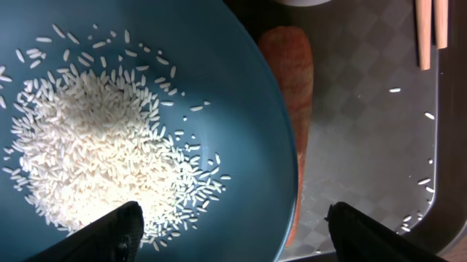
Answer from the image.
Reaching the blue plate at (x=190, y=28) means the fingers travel 19 millimeters left, 67 millimeters up and 45 millimeters forward.
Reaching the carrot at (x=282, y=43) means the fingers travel 22 millimeters right, 61 millimeters up and 39 millimeters forward.
